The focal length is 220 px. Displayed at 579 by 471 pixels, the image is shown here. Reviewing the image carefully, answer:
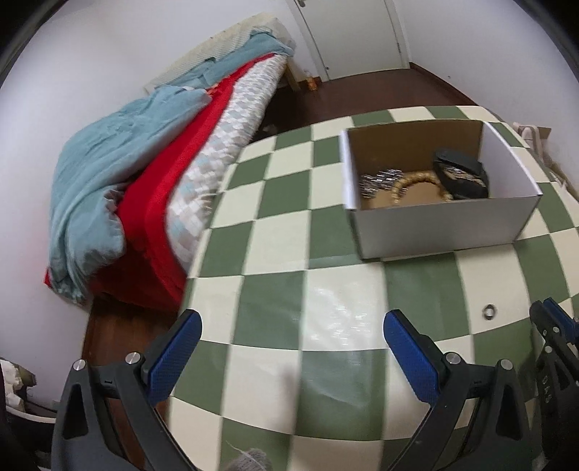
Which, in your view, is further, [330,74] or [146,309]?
[330,74]

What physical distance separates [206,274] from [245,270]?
0.198 ft

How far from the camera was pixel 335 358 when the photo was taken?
163mm

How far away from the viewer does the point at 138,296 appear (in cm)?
55.5

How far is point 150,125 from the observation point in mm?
543

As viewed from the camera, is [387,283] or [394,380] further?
[387,283]

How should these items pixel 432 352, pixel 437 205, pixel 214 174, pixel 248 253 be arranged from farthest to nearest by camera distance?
1. pixel 214 174
2. pixel 248 253
3. pixel 437 205
4. pixel 432 352

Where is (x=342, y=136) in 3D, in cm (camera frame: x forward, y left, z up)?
(20.1, -5.2, 11.0)

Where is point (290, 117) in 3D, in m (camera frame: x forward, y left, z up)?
(1.433, 0.010, 0.937)

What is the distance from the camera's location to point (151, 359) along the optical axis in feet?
0.211

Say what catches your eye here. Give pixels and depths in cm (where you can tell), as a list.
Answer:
- black watch (459, 170): 15.9 cm
- blue blanket (119, 163): 43.3 cm
- beaded bracelet (401, 184)
- green-and-cream checkered table (271, 290): 22.0 cm
- white cardboard box (433, 224): 14.4 cm

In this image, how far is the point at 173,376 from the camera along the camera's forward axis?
0.072 m

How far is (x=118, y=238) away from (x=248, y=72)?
1.207 metres

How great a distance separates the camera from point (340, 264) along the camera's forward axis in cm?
20.8

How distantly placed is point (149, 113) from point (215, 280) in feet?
2.504

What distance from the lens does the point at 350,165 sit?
0.174m

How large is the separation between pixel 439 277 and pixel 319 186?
18.1 cm

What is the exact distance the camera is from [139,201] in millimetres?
380
